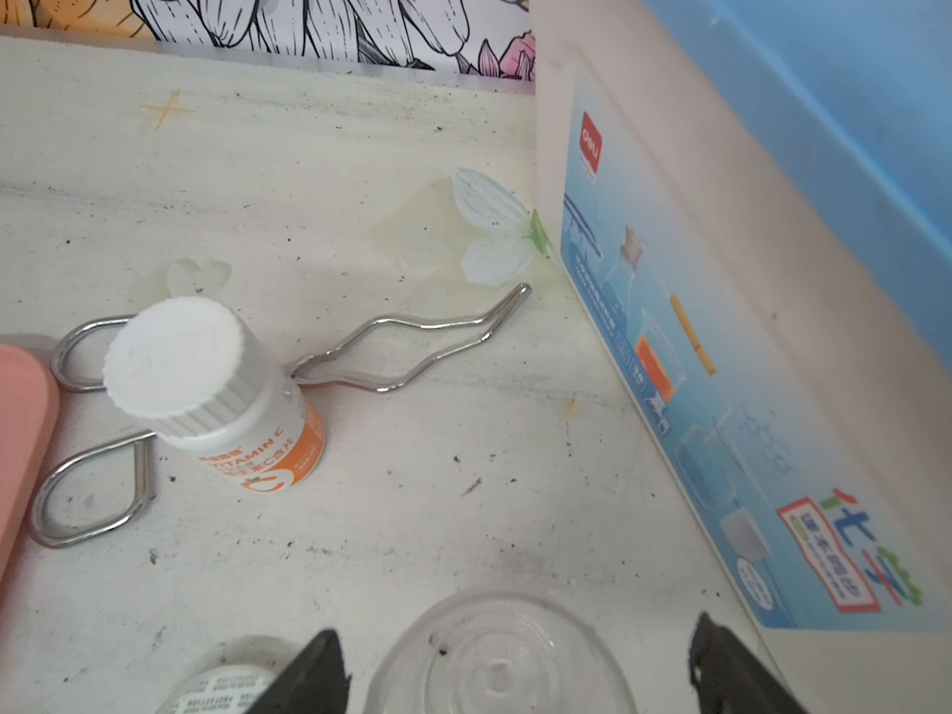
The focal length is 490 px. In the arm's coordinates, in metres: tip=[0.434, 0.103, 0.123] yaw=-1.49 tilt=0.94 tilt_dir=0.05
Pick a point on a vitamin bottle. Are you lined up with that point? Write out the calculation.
Vitamin bottle: at (215, 389)
Spot straight below the gripper: (515, 645)
Offset right in the image ≈ -0.095 m
Offset up in the image ≈ 0.065 m
Image right, in the arm's axes = (cos(yaw), sin(yaw)) = (cos(-1.49), sin(-1.49)) = (0.081, -0.997)
Image up, in the arm's axes = (-sin(yaw), cos(yaw)) = (0.997, 0.081)
Move = offset right × image right + offset up × image up = -0.095 × (0.081, -0.997) + 0.065 × (0.997, 0.081) = (0.057, 0.100) m
New position = tip + move = (0.434, 0.103) + (0.057, 0.100) = (0.491, 0.203) m
Distance to move = √(0.057² + 0.100²) = 0.115 m
Lined up (within 0.02 m)? 0.115 ≥ 0.02, so no
